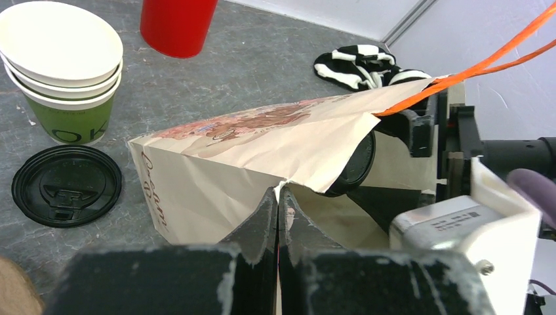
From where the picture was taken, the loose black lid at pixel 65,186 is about 30.4 centimetres away.
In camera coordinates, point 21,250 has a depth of 27.7 centimetres.
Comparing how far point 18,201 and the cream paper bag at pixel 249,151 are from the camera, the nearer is the cream paper bag at pixel 249,151.
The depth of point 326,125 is 15.2 centimetres.
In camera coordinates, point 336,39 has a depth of 77.4 centimetres.
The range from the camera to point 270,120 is 18.6 centimetres.
